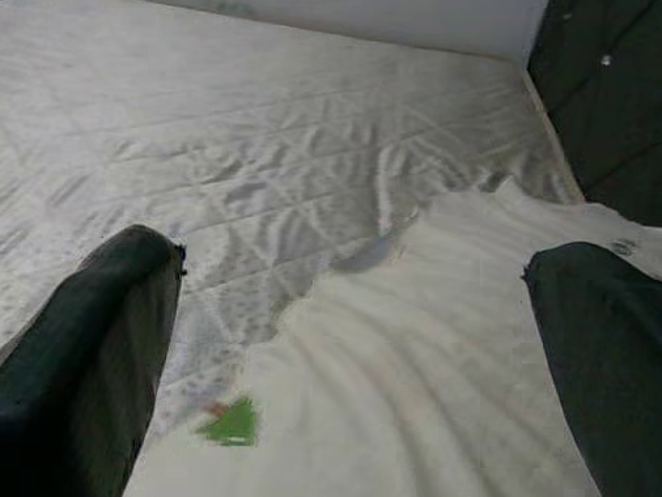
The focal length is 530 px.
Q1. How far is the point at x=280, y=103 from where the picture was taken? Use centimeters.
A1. 96.0

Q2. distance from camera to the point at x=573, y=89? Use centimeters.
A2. 95.2

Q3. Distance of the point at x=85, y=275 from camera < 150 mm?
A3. yep

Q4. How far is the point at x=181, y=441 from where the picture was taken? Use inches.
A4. 13.4

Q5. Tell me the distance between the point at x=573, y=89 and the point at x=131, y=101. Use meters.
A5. 0.770

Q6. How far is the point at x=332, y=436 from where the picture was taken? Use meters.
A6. 0.307

